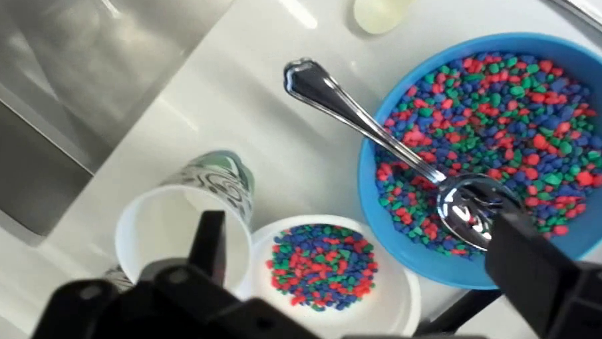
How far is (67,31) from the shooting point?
1.758 ft

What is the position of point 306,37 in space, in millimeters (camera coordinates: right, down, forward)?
(3, -97, 365)

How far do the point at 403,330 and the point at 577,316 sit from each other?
34.3 cm

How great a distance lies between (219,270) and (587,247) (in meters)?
0.315

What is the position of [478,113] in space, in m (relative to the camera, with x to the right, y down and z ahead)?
(0.120, -0.038, 0.344)

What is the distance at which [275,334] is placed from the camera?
0.285 feet

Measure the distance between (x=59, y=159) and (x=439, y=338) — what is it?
1.922 ft

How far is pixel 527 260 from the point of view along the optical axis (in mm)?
141

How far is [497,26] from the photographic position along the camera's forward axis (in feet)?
1.179

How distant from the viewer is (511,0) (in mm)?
353

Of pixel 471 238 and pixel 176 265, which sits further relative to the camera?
pixel 471 238

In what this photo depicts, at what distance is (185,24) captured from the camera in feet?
1.735

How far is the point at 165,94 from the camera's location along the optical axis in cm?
38.3

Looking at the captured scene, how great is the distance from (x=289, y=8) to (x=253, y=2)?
0.026 meters

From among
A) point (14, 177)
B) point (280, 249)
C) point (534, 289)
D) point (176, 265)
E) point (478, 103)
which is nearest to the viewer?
point (176, 265)

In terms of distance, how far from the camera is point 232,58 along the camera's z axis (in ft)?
1.220

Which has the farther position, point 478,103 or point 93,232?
point 93,232

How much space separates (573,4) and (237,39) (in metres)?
0.234

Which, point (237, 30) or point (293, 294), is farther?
point (293, 294)

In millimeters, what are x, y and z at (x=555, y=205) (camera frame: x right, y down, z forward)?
(177, 25, 354)

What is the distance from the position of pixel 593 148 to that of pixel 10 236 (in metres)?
0.481

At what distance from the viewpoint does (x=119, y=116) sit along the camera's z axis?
568 millimetres

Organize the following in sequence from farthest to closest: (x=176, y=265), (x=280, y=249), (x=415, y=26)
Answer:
(x=280, y=249), (x=415, y=26), (x=176, y=265)
